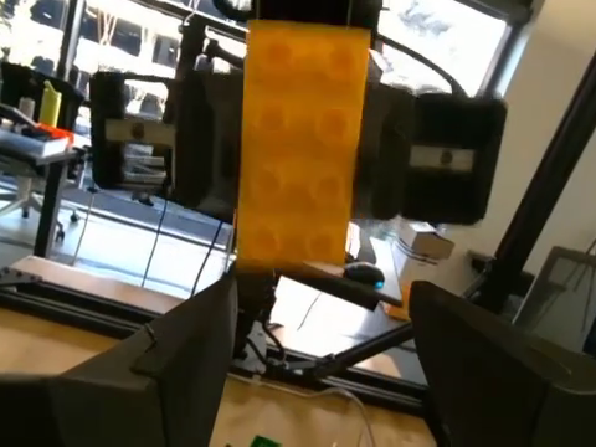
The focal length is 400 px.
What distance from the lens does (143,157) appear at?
0.186m

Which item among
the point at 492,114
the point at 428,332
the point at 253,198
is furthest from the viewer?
the point at 492,114

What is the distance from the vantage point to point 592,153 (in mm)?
2993

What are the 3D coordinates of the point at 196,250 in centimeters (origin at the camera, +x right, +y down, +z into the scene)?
(-78.1, 20.6, 307.5)

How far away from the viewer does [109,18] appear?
116.59 inches

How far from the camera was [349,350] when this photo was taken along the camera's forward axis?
65.3 cm

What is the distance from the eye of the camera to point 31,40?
2917 mm

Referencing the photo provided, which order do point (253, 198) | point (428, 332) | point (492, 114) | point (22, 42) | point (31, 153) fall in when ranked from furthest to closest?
1. point (22, 42)
2. point (31, 153)
3. point (492, 114)
4. point (253, 198)
5. point (428, 332)

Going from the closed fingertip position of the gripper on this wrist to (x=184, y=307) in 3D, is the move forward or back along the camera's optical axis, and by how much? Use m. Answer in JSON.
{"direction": "back", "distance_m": 0.026}

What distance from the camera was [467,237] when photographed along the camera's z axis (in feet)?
10.691

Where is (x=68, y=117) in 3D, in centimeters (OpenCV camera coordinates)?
(-128.6, -59.6, 221.0)

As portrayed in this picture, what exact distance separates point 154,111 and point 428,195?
5.28 inches

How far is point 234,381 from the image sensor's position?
60.1 centimetres

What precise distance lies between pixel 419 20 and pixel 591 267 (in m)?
2.482

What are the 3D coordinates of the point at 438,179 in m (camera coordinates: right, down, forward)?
(0.067, -0.021, 0.194)

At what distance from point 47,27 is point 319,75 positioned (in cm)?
364.8

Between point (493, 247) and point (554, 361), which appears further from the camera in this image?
point (493, 247)

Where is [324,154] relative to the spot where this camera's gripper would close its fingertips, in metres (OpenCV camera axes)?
(0.001, -0.040, 0.006)

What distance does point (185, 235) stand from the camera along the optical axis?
10.475 feet

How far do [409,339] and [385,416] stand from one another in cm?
13.8

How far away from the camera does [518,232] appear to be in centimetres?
60.0

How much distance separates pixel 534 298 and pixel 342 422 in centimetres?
114.8

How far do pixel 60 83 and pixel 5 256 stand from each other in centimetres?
103.3

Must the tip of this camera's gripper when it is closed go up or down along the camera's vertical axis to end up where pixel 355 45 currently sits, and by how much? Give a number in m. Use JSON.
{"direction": "up", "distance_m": 0.068}

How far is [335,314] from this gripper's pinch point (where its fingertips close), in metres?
0.916

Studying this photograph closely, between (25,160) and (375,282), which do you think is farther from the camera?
(25,160)

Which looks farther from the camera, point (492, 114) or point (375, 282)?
point (375, 282)
